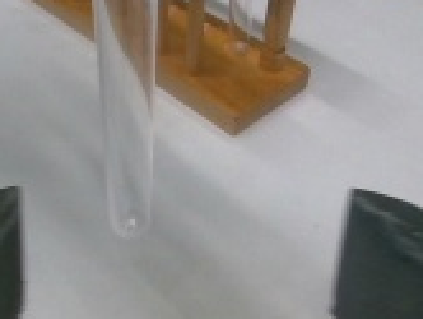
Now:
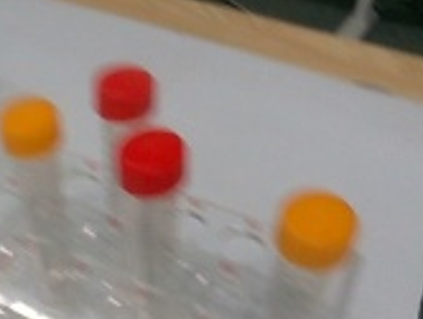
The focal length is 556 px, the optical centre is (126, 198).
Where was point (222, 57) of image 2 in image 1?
out of view
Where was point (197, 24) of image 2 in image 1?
out of view
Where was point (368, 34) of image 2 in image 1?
out of view
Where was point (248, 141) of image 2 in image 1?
out of view
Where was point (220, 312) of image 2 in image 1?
out of view
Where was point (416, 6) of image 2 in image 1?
out of view
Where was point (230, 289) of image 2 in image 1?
out of view
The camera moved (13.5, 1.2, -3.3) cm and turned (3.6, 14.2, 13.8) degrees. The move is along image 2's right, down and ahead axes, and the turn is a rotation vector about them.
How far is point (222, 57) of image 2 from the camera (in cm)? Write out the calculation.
Match in image 1: out of view, so can't triangulate
Estimated depth ≈ 42.7 cm
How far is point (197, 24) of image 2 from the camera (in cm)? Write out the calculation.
Match in image 1: out of view, so can't triangulate
Estimated depth ≈ 50.2 cm
